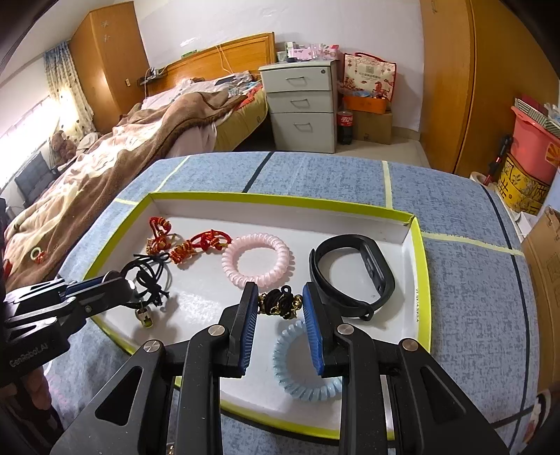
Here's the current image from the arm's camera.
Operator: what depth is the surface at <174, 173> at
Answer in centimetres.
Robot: approximately 30.6cm
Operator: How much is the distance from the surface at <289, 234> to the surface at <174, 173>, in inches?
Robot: approximately 9.2in
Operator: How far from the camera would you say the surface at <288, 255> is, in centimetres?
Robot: approximately 16.3cm
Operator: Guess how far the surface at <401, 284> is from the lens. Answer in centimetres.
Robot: approximately 13.8cm
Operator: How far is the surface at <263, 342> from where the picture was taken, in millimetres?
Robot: approximately 128mm
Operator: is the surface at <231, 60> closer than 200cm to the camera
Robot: yes
